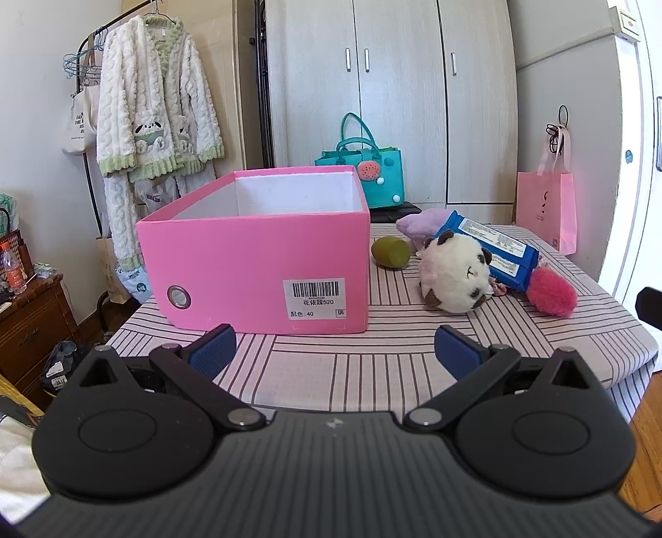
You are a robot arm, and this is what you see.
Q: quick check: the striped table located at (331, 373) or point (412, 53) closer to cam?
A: striped table located at (331, 373)
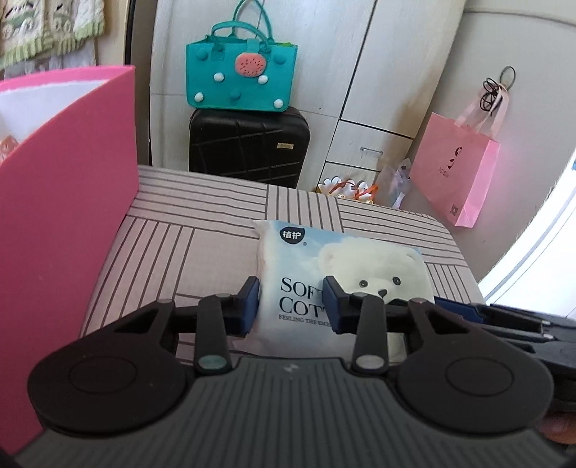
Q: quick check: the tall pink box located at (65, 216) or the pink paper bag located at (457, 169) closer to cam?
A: tall pink box
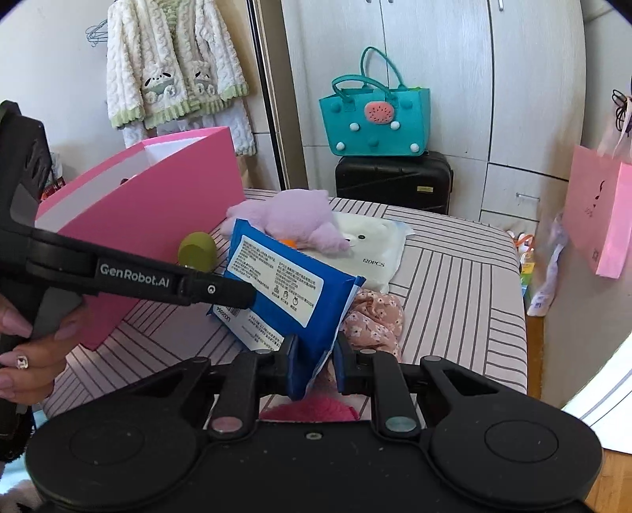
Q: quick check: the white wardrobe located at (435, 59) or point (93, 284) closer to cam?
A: point (93, 284)
